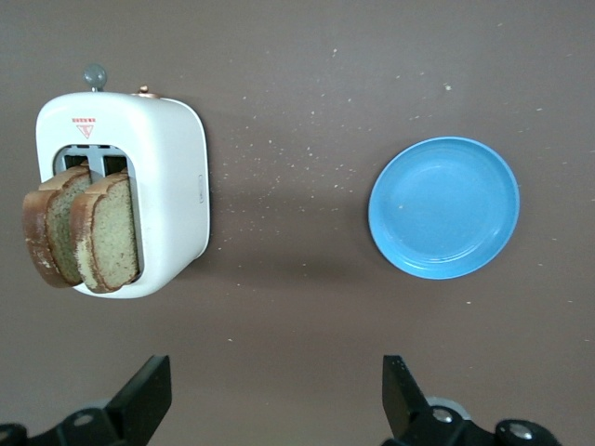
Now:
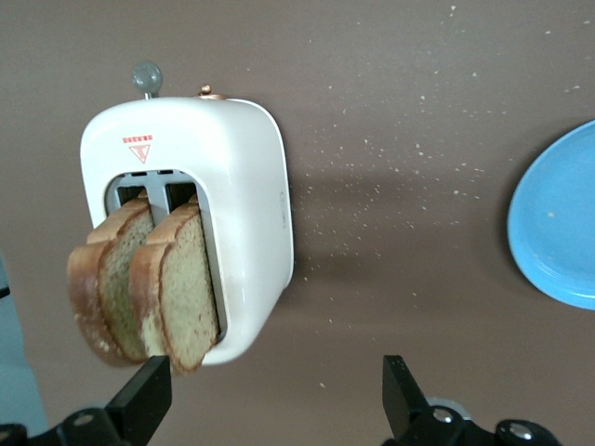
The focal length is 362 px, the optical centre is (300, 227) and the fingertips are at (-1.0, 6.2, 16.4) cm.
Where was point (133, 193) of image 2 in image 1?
[77, 162]
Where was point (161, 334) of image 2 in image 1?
[90, 254]
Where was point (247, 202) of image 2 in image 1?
[168, 176]
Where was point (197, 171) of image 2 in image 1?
[128, 148]
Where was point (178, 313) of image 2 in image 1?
[104, 245]
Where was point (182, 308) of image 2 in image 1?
[107, 243]
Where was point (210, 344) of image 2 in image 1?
[129, 278]
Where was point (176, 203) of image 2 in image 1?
[111, 171]
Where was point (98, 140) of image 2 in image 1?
[51, 118]
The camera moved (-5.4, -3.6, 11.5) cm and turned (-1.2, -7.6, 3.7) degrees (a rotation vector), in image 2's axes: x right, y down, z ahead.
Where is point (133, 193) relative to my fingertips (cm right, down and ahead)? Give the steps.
Same point in image 1: (77, 162)
Lens distortion: small
With the camera's turn undone = (77, 162) rotated by (1.2, 7.6, -3.7) degrees = (134, 171)
Shift in y = 171 − 193 = -22 px
Pixels from centre = 171 − 227 = -56 px
Depth = (focal length × move down − pixels from centre × move ahead) ÷ shift = (362 × (-3.6) − (-56) × 11.5) ÷ (-22) = (-1303.2 − (-644)) ÷ (-22) = -659.2 ÷ (-22) = 30.0 cm
Right of the camera ≈ -14.0 cm
Down from the camera ≈ -2.8 cm
From the fingertips = (right, down, depth) − fingertips = (-14.0, -2.8, 30.0) − (-1.0, 6.2, 16.4) = (-13.0, -9.0, 13.6) cm
Between the fingers? no
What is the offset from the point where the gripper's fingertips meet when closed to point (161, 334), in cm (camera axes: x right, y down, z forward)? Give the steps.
Same point in image 1: (90, 254)
Lens distortion: small
With the camera's turn undone = (90, 254) rotated by (1.2, 7.6, -3.7) degrees = (152, 256)
Shift in y = 256 − 334 = -78 px
Pixels from centre = 256 − 227 = 29 px
Depth = (focal length × move down − pixels from centre × move ahead) ÷ shift = (362 × (-3.6) − 29 × 11.5) ÷ (-78) = (-1303.2 − 333.5) ÷ (-78) = -1636.7 ÷ (-78) = 21.0 cm
Right of the camera = (x − centre x) × depth ÷ focal length = (161 − 300) × 21.0 ÷ 362 = -8.1 cm
Down from the camera = (y − centre y) × depth ÷ focal length = (334 − 227) × 21.0 ÷ 362 = 6.2 cm
From the fingertips = (right, down, depth) − fingertips = (-8.1, 6.2, 21.0) − (-1.0, 6.2, 16.4) = (-7.1, 0.0, 4.6) cm
Between the fingers? no
